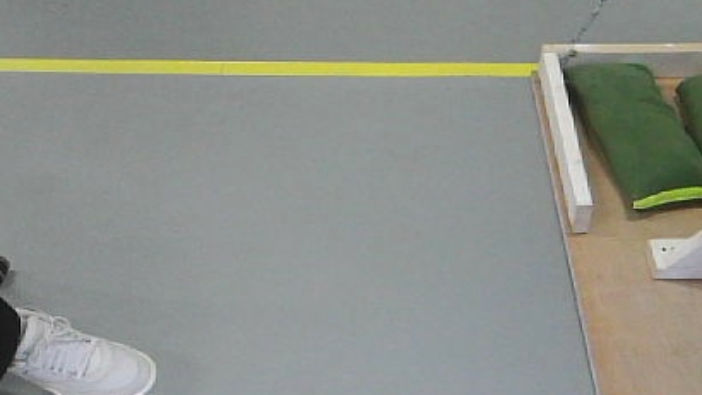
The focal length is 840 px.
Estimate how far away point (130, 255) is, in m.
1.718
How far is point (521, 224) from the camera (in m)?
1.752
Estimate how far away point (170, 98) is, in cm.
207.0
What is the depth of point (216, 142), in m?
1.931
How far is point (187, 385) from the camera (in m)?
1.513
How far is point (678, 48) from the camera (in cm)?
203.9
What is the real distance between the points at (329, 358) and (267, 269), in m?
0.246
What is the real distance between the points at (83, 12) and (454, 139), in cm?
113.2
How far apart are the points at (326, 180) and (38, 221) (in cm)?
62.1
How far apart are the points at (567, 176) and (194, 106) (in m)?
0.903
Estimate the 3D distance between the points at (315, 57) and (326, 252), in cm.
66.1
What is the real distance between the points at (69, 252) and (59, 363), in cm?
48.1
